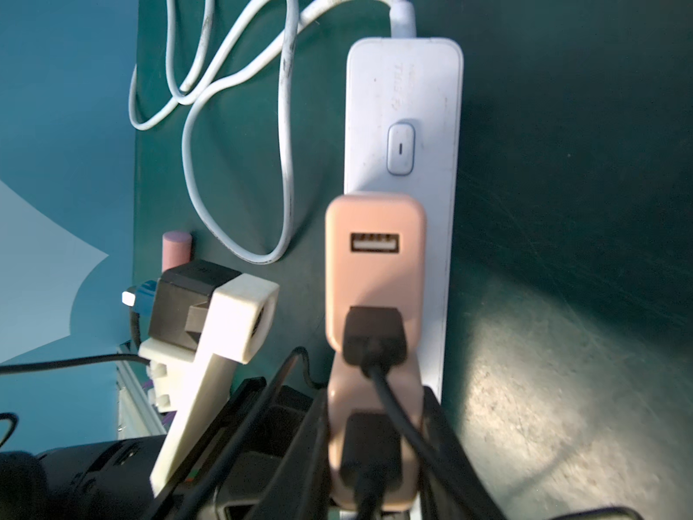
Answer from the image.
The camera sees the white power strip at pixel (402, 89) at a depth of 9.6 cm.
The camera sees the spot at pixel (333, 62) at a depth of 17.4 cm.
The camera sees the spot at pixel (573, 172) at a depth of 10.5 cm.
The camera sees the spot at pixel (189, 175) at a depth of 26.5 cm.
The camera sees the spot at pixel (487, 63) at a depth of 12.0 cm.
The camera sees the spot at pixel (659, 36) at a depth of 8.5 cm.
